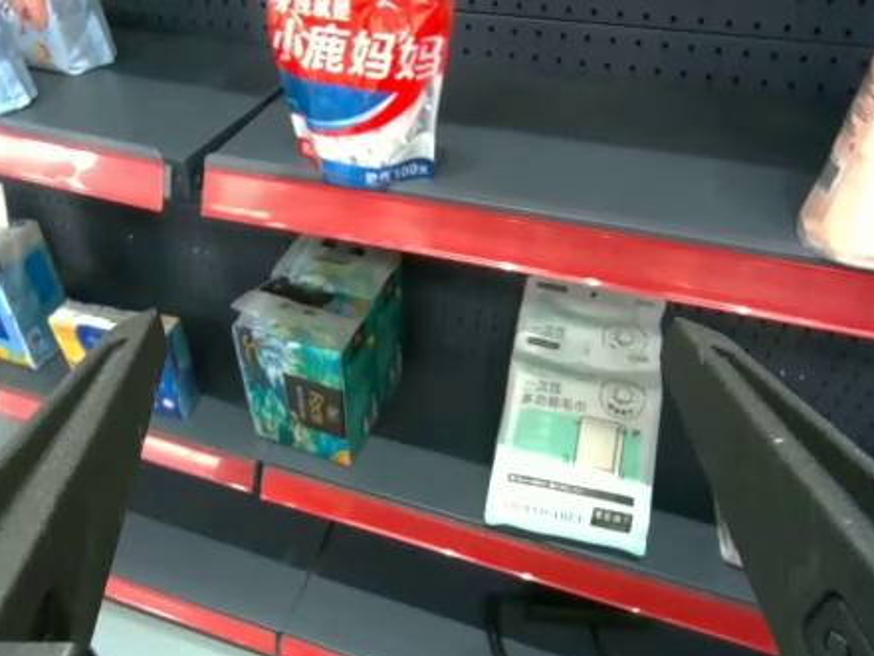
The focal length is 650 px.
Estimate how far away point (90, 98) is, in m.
0.602
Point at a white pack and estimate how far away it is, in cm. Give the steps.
Pixel: (575, 454)
Edges: (506, 401), (656, 428)
Size in the image = sqrt((656 - 506)^2 + (428 - 401)^2) = 152 px
Actual size ≈ 16.3 cm
Distance = focal length * actual size / size in the image = 650 * 16.3 / 152 = 69.7 cm
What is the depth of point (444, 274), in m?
0.820
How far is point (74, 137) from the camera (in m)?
0.542
